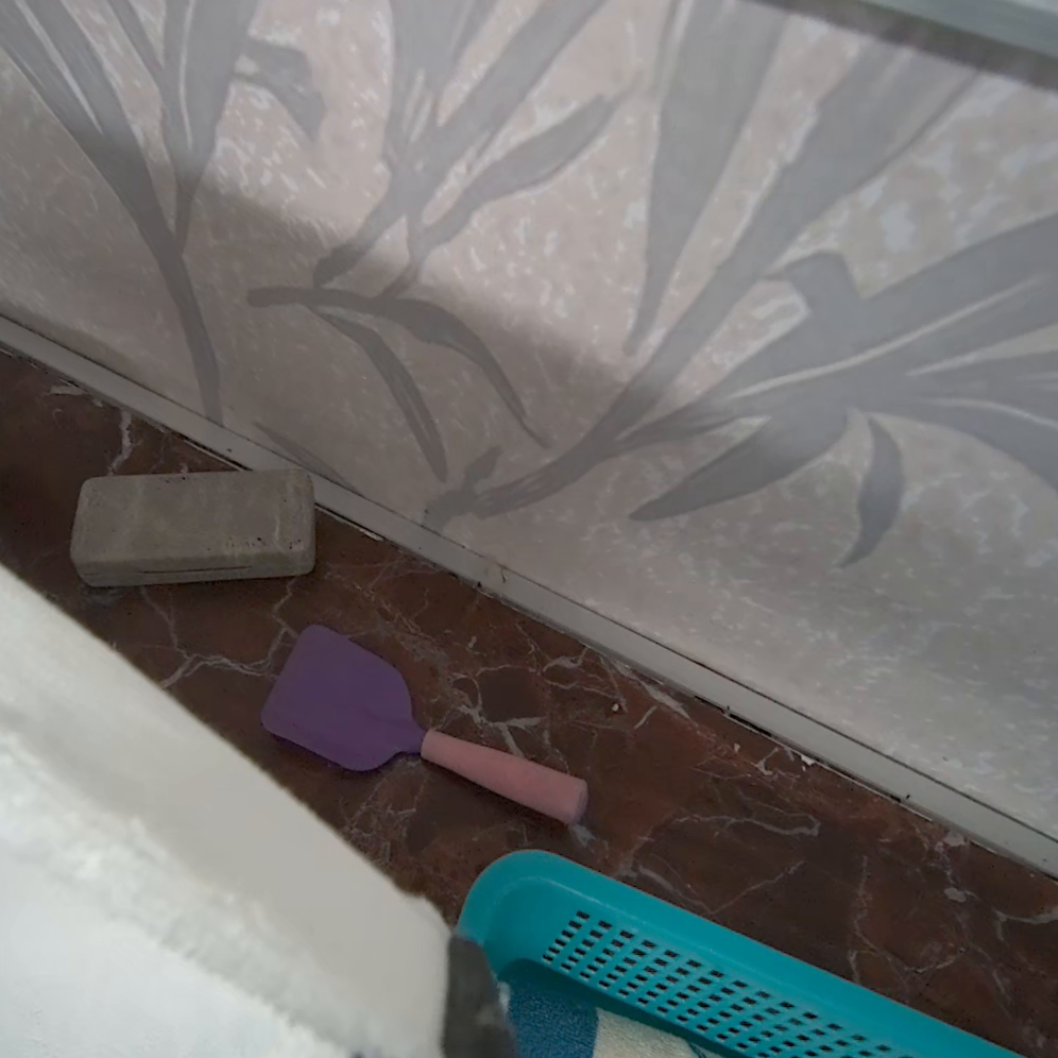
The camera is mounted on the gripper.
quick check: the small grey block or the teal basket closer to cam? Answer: the teal basket
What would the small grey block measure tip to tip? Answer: 16.1 centimeters
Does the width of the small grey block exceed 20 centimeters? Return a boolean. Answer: false
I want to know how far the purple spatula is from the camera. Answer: 45.6 centimeters
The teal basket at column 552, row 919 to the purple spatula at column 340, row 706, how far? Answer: 17.5 centimeters
